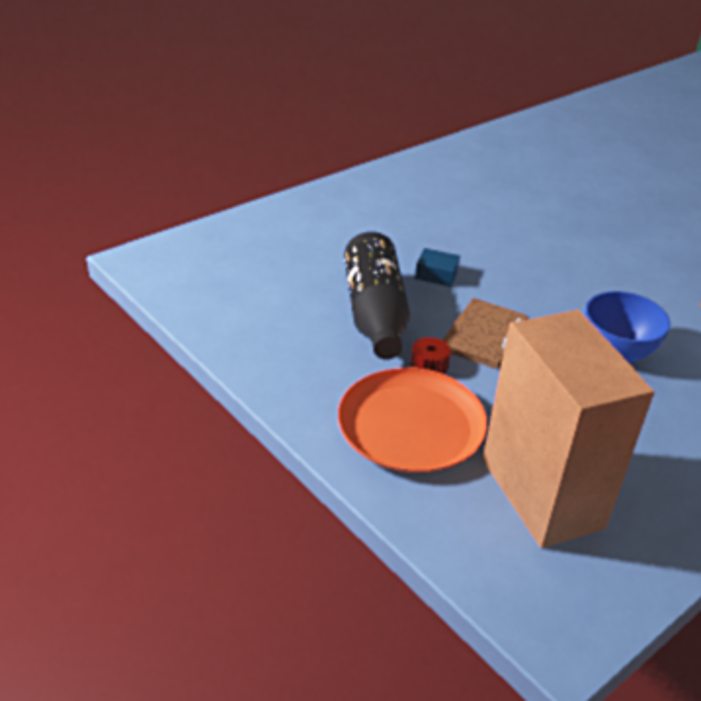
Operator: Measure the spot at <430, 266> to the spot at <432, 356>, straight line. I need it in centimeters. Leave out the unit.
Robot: 16.8
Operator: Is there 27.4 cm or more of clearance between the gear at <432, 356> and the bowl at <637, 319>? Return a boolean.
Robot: false
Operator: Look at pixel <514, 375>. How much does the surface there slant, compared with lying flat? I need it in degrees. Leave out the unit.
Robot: 90
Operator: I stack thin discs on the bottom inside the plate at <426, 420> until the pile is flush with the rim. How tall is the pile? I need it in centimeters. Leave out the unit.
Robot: 1.3
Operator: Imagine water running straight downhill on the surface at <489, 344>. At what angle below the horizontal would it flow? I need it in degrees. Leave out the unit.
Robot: 0
